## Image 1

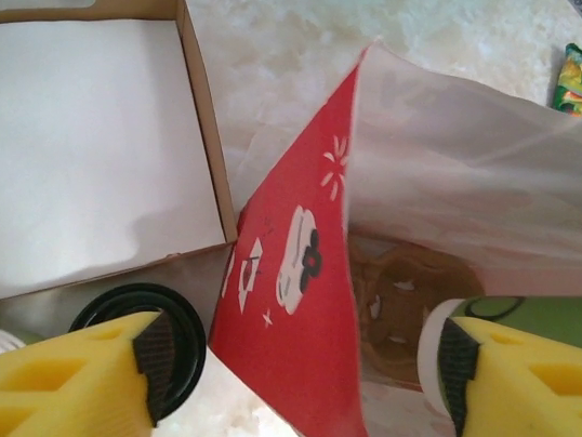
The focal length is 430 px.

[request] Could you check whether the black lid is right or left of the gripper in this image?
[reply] Left.
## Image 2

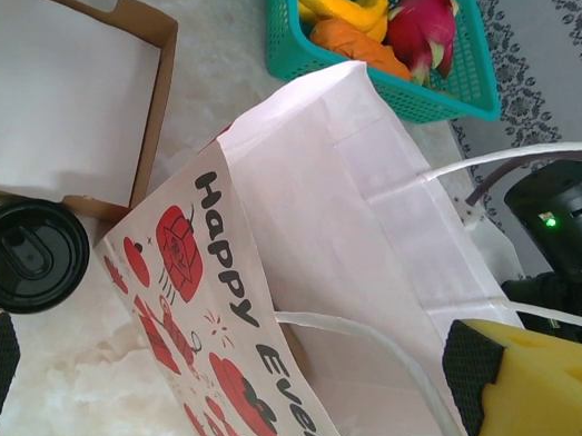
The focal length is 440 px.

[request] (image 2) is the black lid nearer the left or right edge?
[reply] Left.
